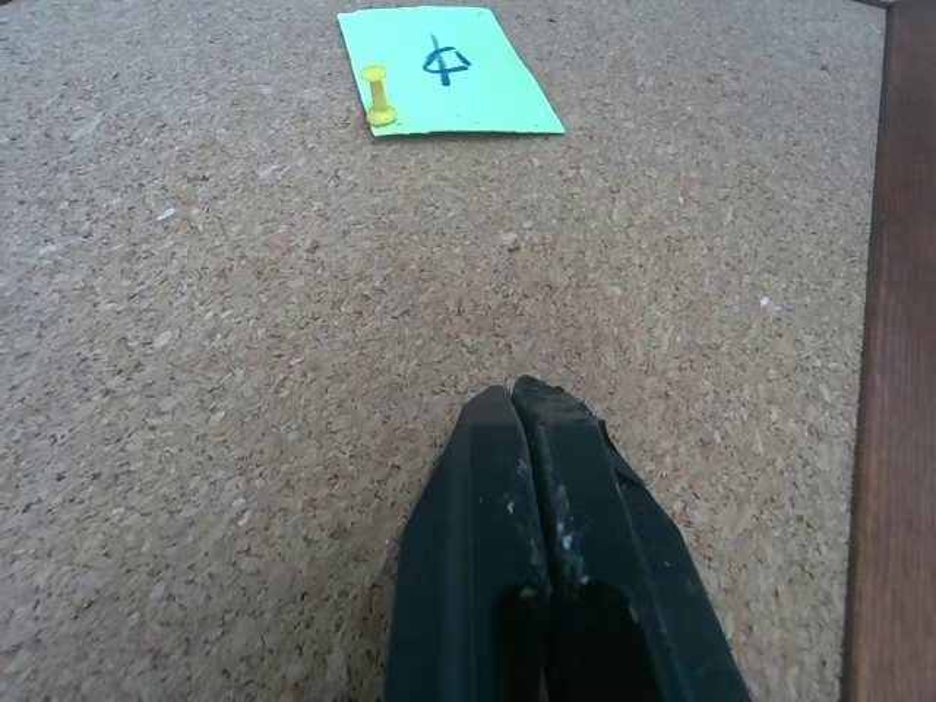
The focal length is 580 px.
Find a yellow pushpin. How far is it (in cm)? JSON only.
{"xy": [379, 98], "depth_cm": 14.4}
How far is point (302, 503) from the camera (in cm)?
9.3
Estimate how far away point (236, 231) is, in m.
0.127
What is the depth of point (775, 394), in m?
0.112
